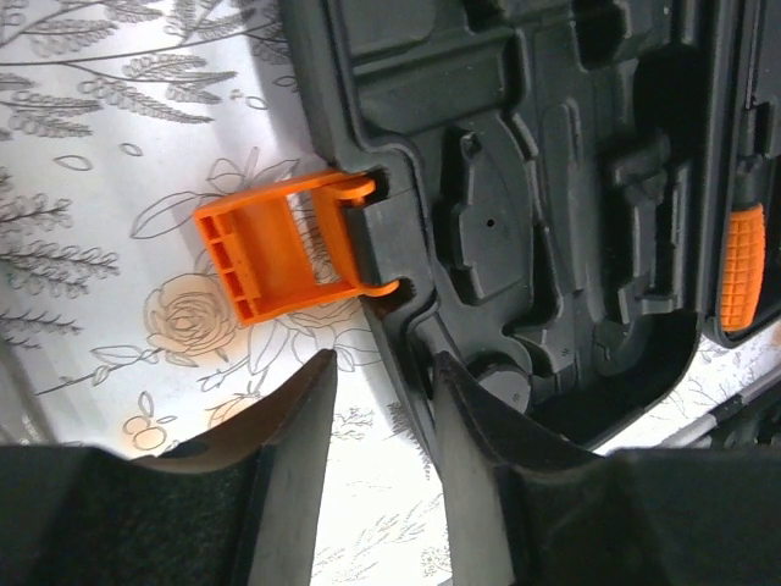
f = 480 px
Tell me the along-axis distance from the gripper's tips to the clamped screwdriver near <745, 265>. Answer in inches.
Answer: 2.6 in forward.
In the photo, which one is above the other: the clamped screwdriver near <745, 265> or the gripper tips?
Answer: In the photo, the clamped screwdriver near <745, 265> is above the gripper tips.
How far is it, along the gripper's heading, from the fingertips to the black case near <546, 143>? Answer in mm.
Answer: 68 mm forward.
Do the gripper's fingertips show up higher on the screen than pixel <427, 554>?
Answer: Yes.
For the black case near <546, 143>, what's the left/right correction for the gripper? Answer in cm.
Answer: 5.8 cm to the right, more or less.
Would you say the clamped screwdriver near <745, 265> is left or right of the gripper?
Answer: The answer is right.
